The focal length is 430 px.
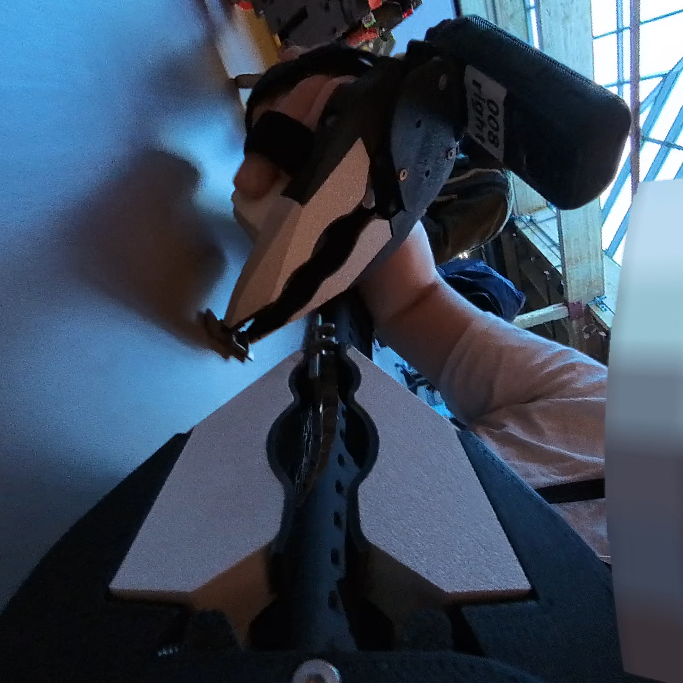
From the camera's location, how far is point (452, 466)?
0.277 ft

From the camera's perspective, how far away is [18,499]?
0.093 metres

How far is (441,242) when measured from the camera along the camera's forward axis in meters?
1.176

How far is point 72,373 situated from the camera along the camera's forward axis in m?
0.119

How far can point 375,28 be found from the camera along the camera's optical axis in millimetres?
363

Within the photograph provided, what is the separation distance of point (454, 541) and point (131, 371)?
0.118 meters

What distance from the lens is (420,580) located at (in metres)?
0.062

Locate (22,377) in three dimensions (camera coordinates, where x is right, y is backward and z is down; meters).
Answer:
(-0.080, -0.105, 0.010)

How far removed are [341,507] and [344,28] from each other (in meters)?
0.356

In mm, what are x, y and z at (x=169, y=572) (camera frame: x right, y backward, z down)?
(-27, -62, 36)

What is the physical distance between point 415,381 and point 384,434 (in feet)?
2.033

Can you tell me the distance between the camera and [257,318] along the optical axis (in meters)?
0.218

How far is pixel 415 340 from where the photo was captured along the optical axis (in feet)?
1.533

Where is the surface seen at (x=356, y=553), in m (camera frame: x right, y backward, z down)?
(0.003, -0.070, 0.037)

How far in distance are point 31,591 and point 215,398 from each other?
126 millimetres

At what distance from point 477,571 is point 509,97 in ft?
0.652

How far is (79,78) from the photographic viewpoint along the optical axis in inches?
6.70
